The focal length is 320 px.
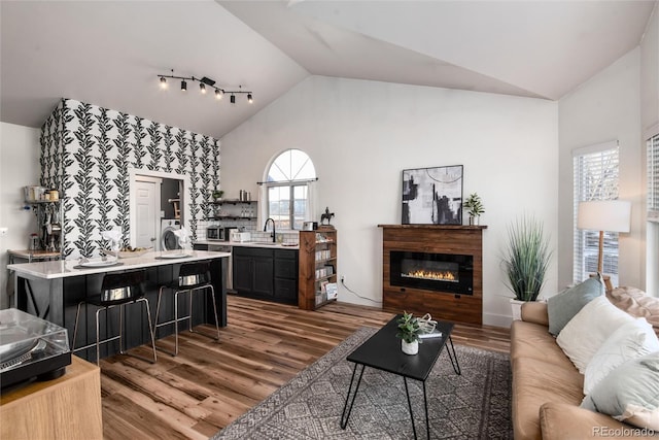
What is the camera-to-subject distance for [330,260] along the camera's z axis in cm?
522

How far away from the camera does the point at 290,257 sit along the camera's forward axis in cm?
505

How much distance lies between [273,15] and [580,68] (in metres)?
3.21

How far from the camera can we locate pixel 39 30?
131 inches

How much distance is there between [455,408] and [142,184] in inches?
228

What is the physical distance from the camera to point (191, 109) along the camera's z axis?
17.8 ft

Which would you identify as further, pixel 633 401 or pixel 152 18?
pixel 152 18

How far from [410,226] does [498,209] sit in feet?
3.70

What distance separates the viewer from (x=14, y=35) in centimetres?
331

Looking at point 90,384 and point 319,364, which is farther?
point 319,364

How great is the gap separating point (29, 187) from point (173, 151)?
6.84 ft

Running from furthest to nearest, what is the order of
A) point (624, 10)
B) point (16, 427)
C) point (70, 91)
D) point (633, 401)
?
point (70, 91) > point (624, 10) > point (633, 401) > point (16, 427)

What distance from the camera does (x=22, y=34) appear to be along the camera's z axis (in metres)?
3.32

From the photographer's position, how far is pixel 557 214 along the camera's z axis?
3.72 metres

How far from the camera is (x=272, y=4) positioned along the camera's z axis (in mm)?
3346

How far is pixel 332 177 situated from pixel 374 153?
32.4 inches

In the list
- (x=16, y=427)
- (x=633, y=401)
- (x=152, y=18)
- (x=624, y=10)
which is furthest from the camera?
(x=152, y=18)

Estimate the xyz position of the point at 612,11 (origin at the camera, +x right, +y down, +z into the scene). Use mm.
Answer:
(2107, -1550, 2354)

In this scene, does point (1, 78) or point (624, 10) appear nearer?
point (624, 10)

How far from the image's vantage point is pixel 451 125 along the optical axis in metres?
4.33

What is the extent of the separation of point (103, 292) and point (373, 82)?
438cm

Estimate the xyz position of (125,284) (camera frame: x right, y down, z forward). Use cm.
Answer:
(-186, 59, 288)

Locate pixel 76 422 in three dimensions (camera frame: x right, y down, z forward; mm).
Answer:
(-854, 685, 1066)
